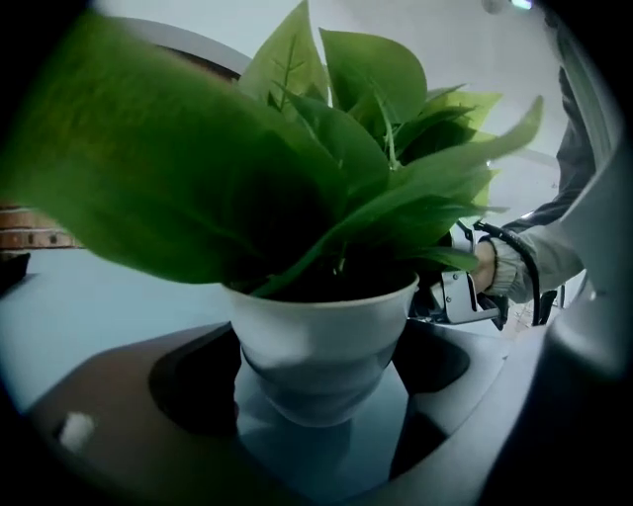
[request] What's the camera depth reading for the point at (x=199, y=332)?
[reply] 7.4 cm
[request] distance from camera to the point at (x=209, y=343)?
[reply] 6.7 cm
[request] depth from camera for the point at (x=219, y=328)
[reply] 8.6 cm
